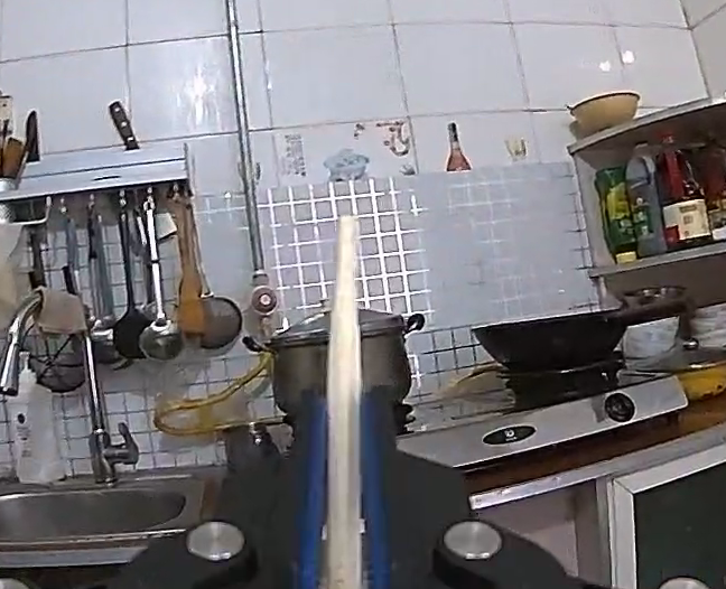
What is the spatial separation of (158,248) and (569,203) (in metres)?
1.014

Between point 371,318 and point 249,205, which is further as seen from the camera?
point 249,205

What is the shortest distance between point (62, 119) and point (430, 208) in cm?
89.9

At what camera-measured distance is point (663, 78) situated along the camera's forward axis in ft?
5.915

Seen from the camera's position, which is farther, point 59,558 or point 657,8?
point 657,8

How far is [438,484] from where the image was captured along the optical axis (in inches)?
3.75

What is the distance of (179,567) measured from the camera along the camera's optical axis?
2.91 inches

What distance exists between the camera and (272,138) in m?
1.555

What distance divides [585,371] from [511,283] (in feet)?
1.468

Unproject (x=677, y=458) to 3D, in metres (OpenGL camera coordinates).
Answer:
(0.526, -0.284, -1.055)

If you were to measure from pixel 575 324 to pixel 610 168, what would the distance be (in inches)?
24.64

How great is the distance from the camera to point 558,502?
107.0 cm

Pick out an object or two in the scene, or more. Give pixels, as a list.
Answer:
- white chopstick [342, 388]

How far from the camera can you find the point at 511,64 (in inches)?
66.96

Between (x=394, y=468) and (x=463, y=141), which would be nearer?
(x=394, y=468)

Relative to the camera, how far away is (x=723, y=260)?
1703 millimetres

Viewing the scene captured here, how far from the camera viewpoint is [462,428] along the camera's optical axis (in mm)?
1081

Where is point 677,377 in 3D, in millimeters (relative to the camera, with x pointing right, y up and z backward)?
(574, -162, -1168)
